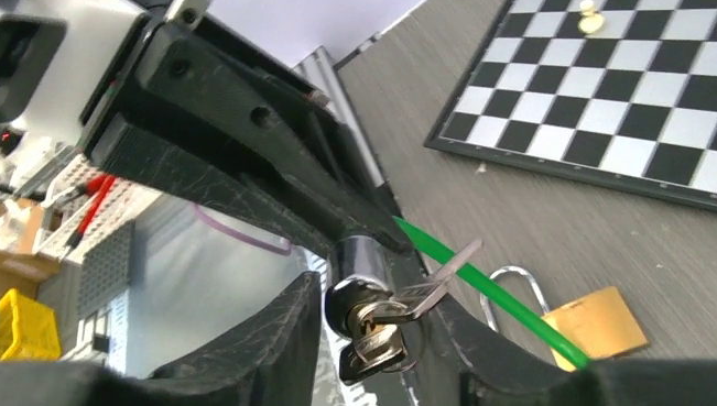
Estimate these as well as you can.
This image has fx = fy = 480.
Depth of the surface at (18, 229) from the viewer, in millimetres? About 2763 mm from the camera.
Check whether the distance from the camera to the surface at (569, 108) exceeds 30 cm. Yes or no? Yes
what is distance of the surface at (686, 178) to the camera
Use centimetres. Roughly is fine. 36 cm from the camera.
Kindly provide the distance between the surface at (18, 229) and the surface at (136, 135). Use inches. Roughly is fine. Somewhere around 126 in.
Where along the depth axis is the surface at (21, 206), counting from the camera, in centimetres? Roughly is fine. I'd say 283 cm.
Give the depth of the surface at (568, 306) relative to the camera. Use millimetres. 370 mm, roughly.
